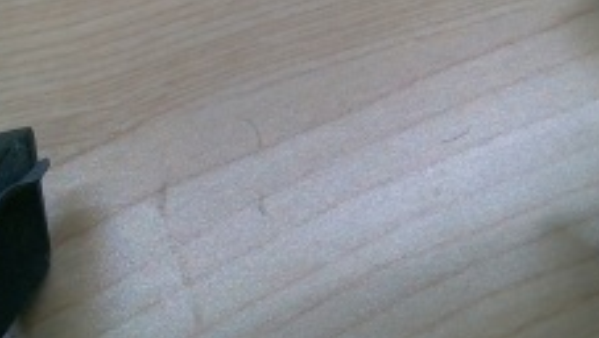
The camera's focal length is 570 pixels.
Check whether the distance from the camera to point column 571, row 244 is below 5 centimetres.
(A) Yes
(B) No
(B) No
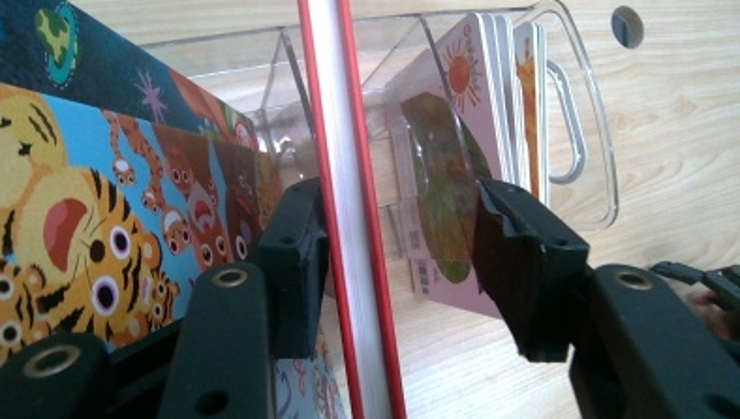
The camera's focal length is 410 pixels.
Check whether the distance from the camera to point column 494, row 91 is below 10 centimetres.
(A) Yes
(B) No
(B) No
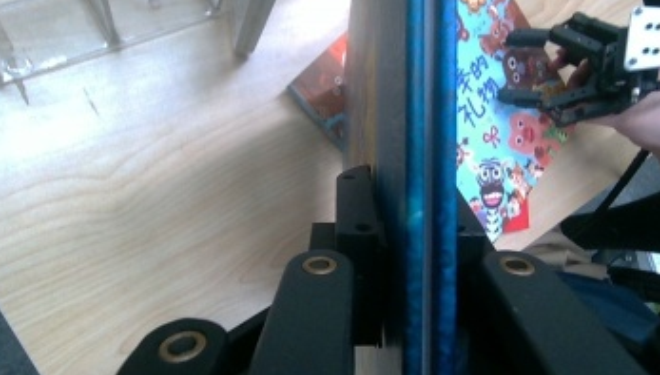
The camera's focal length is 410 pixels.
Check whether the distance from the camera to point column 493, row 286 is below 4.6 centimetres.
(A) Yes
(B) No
(B) No
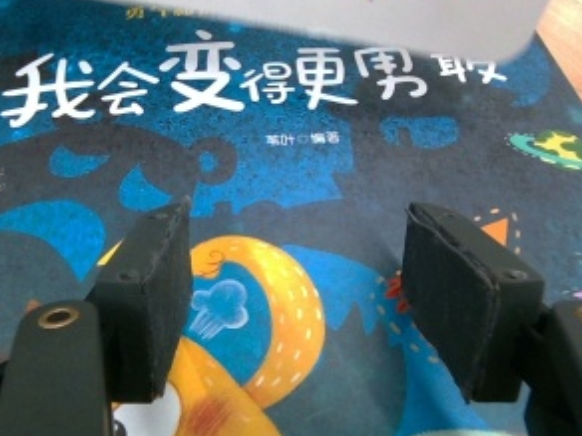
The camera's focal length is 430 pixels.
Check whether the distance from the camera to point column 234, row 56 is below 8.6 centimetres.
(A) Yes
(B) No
(B) No
